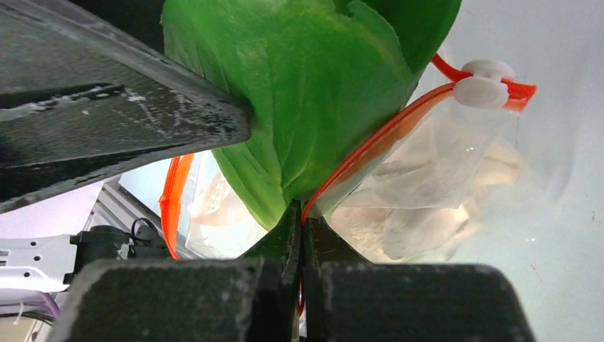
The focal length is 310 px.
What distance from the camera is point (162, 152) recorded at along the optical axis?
0.304ft

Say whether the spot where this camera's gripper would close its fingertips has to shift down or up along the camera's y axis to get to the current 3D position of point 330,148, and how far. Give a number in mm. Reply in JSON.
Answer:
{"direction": "up", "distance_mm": 25}

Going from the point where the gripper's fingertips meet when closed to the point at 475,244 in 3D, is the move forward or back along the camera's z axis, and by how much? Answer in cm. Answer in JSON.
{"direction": "forward", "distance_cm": 14.1}

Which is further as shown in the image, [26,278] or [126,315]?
[26,278]

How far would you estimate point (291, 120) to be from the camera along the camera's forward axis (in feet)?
0.309

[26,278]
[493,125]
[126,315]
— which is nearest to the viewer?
[126,315]

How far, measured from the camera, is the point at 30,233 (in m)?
0.627

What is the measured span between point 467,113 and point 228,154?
0.279 metres

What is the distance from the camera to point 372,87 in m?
0.091

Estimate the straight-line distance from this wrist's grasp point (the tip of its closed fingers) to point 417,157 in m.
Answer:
0.204

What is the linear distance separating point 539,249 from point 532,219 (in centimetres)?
2.7

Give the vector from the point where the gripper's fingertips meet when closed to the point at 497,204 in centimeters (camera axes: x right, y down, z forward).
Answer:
(18.4, 1.3, 14.0)

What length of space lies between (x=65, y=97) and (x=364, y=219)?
10.34 inches

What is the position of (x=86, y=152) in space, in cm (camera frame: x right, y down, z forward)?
(-6.3, -0.6, 8.8)

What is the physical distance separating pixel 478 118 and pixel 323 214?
0.843 ft

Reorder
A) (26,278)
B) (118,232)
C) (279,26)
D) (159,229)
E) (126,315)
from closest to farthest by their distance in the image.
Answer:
(126,315), (279,26), (26,278), (118,232), (159,229)

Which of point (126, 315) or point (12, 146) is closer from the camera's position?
point (126, 315)

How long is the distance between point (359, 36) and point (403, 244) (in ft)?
0.851

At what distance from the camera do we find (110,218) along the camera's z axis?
2.102ft

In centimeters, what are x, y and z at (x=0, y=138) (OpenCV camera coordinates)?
(-7.8, -0.9, 7.8)

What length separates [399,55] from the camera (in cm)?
9.0

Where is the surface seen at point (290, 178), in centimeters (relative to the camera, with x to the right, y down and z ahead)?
(-0.5, 0.2, 11.5)

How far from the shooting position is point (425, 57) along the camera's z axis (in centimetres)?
9.6

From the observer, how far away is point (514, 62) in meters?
0.316

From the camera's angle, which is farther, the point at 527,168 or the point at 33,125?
the point at 527,168

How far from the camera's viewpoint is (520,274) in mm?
266

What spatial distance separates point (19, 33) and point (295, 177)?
0.082 metres
